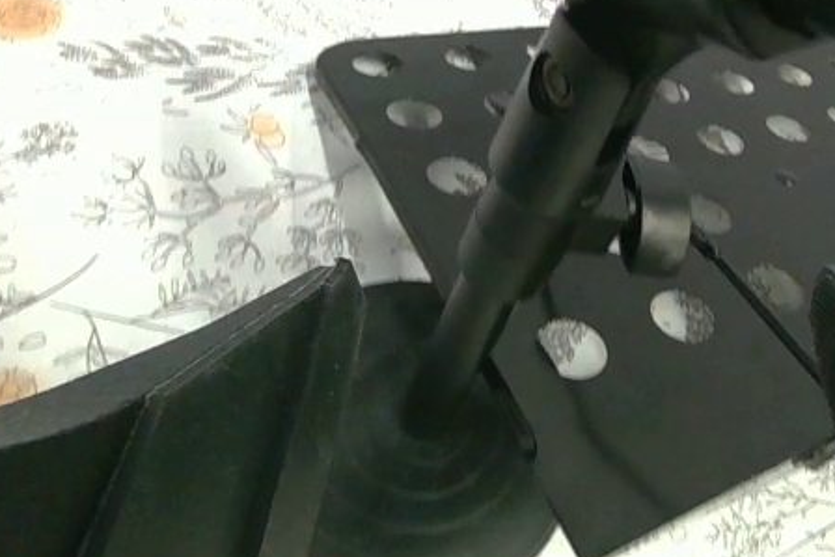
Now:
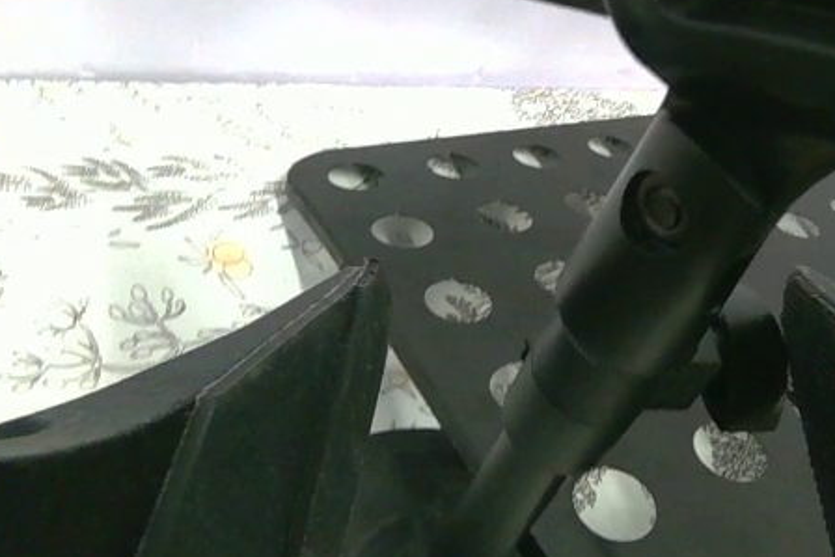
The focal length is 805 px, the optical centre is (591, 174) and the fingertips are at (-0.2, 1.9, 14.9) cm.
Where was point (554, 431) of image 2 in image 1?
[498, 268]
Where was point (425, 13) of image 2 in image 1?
out of view
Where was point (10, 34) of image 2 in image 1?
out of view
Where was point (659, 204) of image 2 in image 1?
[556, 79]
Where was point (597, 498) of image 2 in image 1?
[575, 354]
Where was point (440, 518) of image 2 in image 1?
[425, 348]
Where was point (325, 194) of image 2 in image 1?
[349, 79]
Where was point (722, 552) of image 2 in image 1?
[660, 390]
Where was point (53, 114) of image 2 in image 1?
out of view
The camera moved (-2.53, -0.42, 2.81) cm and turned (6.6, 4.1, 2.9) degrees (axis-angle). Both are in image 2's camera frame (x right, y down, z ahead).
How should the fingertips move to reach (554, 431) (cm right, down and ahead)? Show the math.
Same point in image 1: (498, 268)
Lens distortion: small
Without the rotation = (498, 268) rotated by (-6.6, -4.1, -2.9) degrees = (444, 372)
Shift in x = 444 - 554 = -110 px
Pixels from centre = 444 - 591 = -147 px
Depth = (focal length × move right - pixels from centre × move ahead) / shift = (805 × (-2.53) - (-147) × 2.81) / (-110) = (-2036.65 - (-413.07)) / (-110) = -1623.58 / (-110) = 14.8 cm
Right of the camera = (x - centre x) × depth / focal length = (554 - 591) × 14.8 / 805 = -0.7 cm
Down from the camera = (y - centre y) × depth / focal length = (431 - 174) × 14.8 / 805 = 4.7 cm
Offset = (right, down, depth) - fingertips = (-0.7, 4.7, 14.8) - (-0.2, 1.9, 14.9) = (-0.5, 2.8, -0.1) cm
Would closing now pinch that exact spot? maybe
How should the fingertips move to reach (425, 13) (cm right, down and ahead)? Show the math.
Same point in image 1: out of view, so can't triangulate
Depth by eye ≈ 36.9 cm
Right of the camera = (x - centre x) × depth / focal length = (425 - 591) × 36.9 / 805 = -7.6 cm
Down from the camera = (y - centre y) × depth / focal length = (13 - 174) × 36.9 / 805 = -7.4 cm
Offset = (right, down, depth) - fingertips = (-7.6, -7.4, 36.9) - (-0.2, 1.9, 14.9) = (-7.4, -9.3, 22.0) cm
Would closing now pinch that exact spot? no
